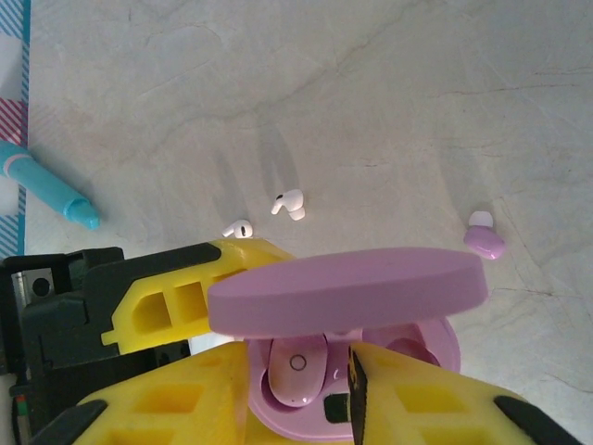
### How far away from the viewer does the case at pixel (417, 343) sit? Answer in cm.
Maybe 9.6 cm.

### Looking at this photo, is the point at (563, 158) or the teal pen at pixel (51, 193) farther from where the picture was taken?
That would be the teal pen at pixel (51, 193).

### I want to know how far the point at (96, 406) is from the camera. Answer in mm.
I'd say 61 mm.

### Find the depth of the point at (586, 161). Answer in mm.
Around 185 mm.

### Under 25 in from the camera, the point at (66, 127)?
yes

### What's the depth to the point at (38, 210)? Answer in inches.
Maybe 20.0 in.

